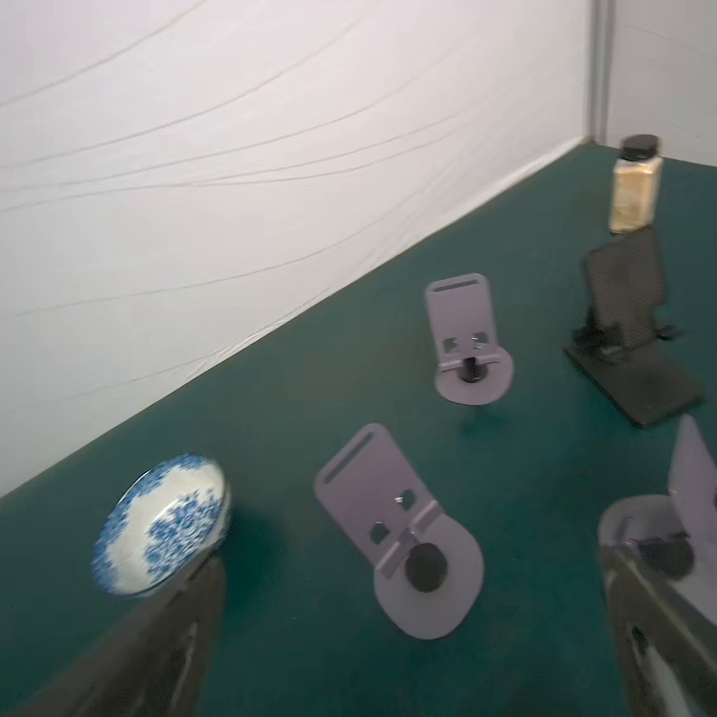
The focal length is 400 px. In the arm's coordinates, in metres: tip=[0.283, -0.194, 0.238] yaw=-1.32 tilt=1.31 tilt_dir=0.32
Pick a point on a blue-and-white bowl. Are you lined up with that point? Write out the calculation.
Blue-and-white bowl: pixel (164, 521)
Spot straight below the gripper: below the picture
Gap right in the picture ≈ -0.300 m
Gap up in the picture ≈ 0.147 m
Picture right, in the arm's axes = (cos(yaw), sin(yaw)) = (cos(-1.32), sin(-1.32)) = (0.248, -0.969)
Picture up, in the arm's axes = (-sin(yaw), cos(yaw)) = (0.969, 0.248)
Move = gap right · picture right + gap up · picture up = -0.300 · (0.248, -0.969) + 0.147 · (0.969, 0.248) = (0.068, 0.327) m
Goal = tip + move = (0.283, -0.194) + (0.068, 0.327) = (0.351, 0.133) m
Distance to move = √(0.068² + 0.327²) = 0.334 m
Lined up (within 0.02 m)? 0.334 ≥ 0.02, so no
